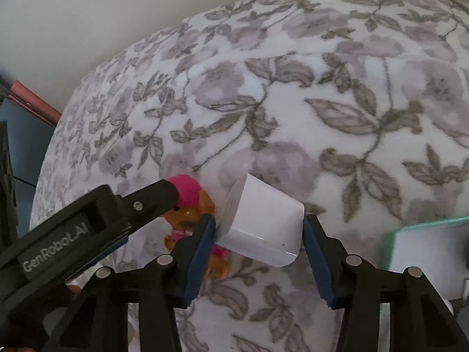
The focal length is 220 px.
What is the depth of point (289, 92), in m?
0.180
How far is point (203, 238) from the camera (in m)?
0.093
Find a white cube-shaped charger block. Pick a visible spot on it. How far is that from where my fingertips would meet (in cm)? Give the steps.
Where the fingertips would meet: pixel (258, 221), depth ~ 12.9 cm
White cube-shaped charger block: pixel (261, 222), depth ~ 10.8 cm
Forward = object depth - fingertip depth = 10.8 - 12.9 = -2.1 cm
Right of the fingertips ~ 0.2 cm
Down from the fingertips ~ -0.6 cm
Straight-line distance = sqrt(forward**2 + right**2 + down**2) = sqrt((-2.1)**2 + 0.2**2 + (-0.6)**2) = 2.2 cm
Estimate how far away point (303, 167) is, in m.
0.151
